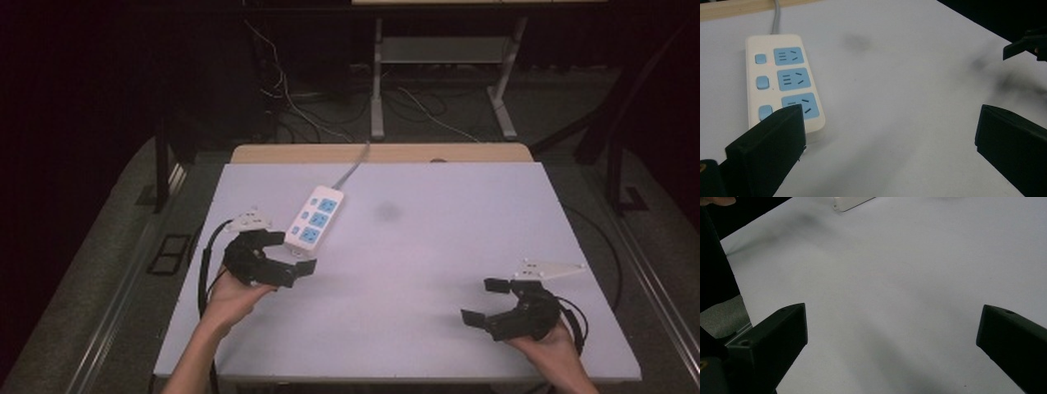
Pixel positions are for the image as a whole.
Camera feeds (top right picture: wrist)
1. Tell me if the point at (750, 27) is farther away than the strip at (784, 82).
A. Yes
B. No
A.
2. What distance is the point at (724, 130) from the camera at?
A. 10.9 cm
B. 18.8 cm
B.
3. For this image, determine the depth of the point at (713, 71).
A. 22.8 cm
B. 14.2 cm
A.
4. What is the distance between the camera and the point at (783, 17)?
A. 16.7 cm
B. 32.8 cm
B.
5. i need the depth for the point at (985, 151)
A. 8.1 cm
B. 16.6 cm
A.
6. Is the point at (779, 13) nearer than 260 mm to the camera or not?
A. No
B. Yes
A.
